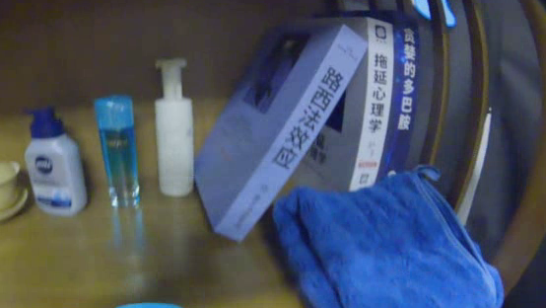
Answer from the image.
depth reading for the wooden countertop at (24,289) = 18.0 cm.
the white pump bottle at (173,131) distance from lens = 35.2 cm.
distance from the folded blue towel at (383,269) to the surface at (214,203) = 18.3 cm.
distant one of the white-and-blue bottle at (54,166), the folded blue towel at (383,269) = The white-and-blue bottle.
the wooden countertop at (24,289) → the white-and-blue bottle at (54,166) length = 15.2 cm.
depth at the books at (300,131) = 27.7 cm.
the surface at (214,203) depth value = 31.4 cm.
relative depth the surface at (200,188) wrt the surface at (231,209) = 7.6 cm.
